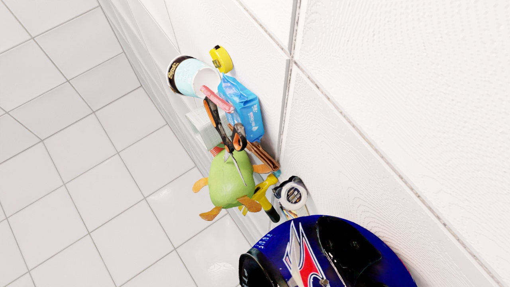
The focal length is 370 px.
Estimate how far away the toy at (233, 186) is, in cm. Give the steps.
Edges: (199, 216), (270, 169)
Real size ≈ 21.9 cm
Size in the image = √((270 − 199)² + (216 − 169)²) = 85 px
Depth = focal length × real size ÷ size in the image = 370 × 21.9 ÷ 85 = 95.3 cm
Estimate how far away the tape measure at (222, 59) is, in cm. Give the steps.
Edges: (214, 46), (228, 72)
Real size ≈ 6.1 cm
Size in the image = √((228 − 214)² + (72 − 46)²) = 30 px
Depth = focal length × real size ÷ size in the image = 370 × 6.1 ÷ 30 = 75.2 cm
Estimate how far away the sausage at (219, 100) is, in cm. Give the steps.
Edges: (200, 87), (233, 112)
Real size ≈ 8.6 cm
Size in the image = √((233 − 200)² + (112 − 87)²) = 41 px
Depth = focal length × real size ÷ size in the image = 370 × 8.6 ÷ 41 = 77.6 cm
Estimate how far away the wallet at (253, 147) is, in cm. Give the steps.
Edges: (228, 124), (279, 169)
Real size ≈ 16.3 cm
Size in the image = √((279 − 228)² + (169 − 124)²) = 68 px
Depth = focal length × real size ÷ size in the image = 370 × 16.3 ÷ 68 = 88.7 cm
